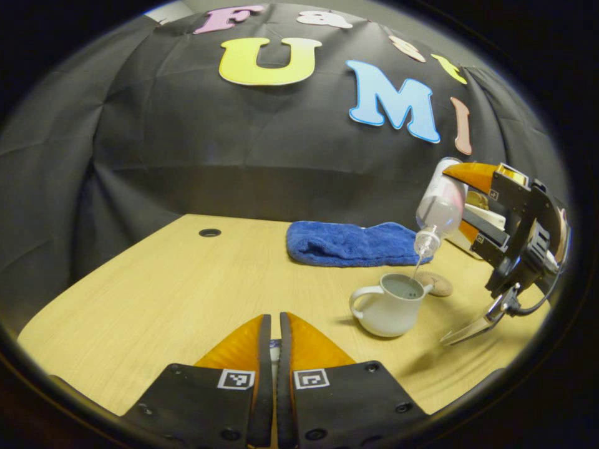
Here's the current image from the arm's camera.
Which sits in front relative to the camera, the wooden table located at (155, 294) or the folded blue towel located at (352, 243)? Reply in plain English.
Between the wooden table located at (155, 294) and the folded blue towel located at (352, 243), the one more in the foreground is the wooden table.
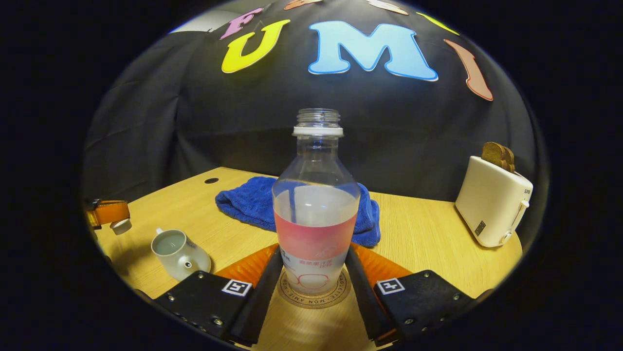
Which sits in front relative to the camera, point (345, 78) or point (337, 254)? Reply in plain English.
Between point (345, 78) and point (337, 254), the one more in the foreground is point (337, 254).
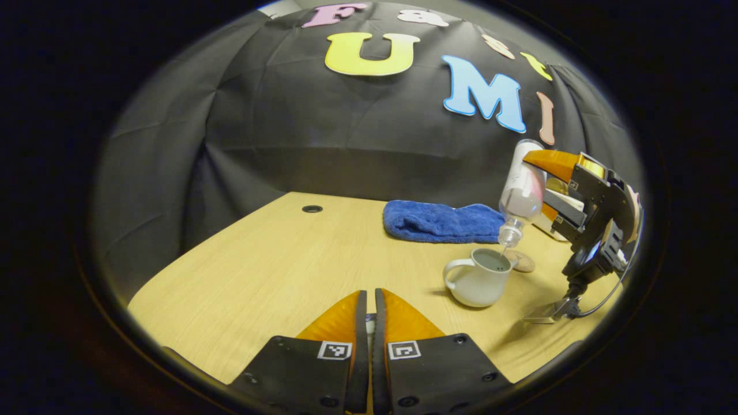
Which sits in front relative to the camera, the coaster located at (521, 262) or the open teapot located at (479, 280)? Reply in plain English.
Between the coaster located at (521, 262) and the open teapot located at (479, 280), the one more in the foreground is the open teapot.
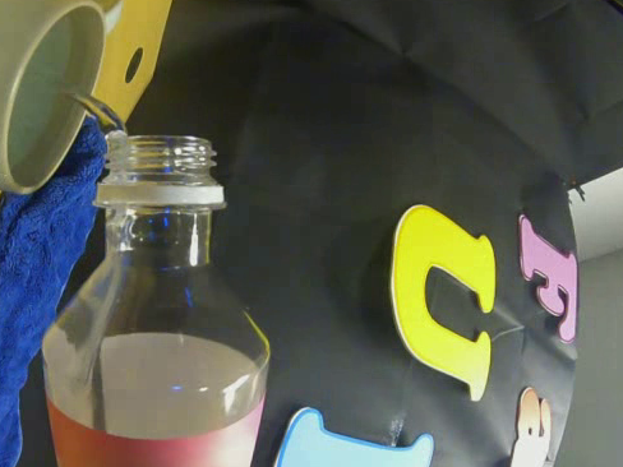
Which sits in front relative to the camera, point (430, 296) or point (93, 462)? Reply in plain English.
Between point (430, 296) and point (93, 462), the one more in the foreground is point (93, 462).
